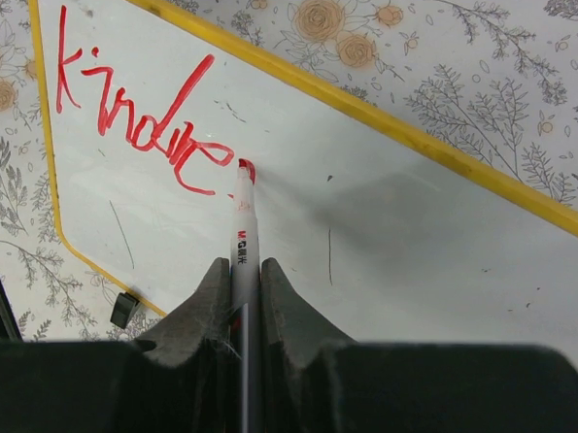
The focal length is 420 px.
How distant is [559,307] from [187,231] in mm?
172

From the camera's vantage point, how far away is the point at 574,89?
1.085 ft

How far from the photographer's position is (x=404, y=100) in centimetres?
33.4

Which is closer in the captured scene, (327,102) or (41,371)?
(41,371)

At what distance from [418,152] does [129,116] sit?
136mm

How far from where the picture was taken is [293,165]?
0.581 feet

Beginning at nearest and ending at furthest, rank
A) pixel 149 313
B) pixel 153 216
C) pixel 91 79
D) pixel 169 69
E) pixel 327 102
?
pixel 327 102, pixel 169 69, pixel 91 79, pixel 153 216, pixel 149 313

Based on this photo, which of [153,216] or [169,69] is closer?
[169,69]

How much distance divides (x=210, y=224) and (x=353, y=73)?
191mm

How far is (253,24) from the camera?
0.344 m

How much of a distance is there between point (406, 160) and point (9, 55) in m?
0.372

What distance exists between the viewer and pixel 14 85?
347 mm

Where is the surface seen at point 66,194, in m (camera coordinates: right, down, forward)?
(-0.149, -0.015, 0.268)

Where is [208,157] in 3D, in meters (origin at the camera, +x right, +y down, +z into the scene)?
(-0.038, -0.028, 0.194)

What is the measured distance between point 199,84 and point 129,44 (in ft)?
0.124

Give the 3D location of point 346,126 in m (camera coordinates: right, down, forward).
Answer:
(0.021, -0.033, 0.158)

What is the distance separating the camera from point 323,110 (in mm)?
158

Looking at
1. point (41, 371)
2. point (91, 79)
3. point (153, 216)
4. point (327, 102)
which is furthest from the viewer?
point (153, 216)

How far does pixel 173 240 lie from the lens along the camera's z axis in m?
0.241

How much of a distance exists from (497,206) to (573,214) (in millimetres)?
22

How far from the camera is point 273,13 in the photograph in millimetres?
345

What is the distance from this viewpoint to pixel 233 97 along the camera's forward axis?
0.170 metres

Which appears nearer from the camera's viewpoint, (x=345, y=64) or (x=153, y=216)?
(x=153, y=216)
